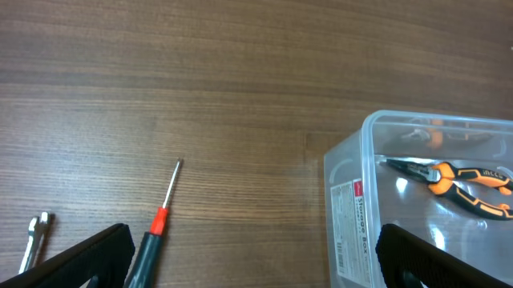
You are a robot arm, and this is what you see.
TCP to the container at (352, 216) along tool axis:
9.3 cm.
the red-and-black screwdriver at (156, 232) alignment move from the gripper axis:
8.8 cm to the left, then 9.8 cm down.
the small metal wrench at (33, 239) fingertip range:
22.8 cm.
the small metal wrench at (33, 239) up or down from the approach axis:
Down.
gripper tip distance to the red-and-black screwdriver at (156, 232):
16.6 cm.
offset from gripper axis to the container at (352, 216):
7.8 cm to the right, then 7.3 cm down.
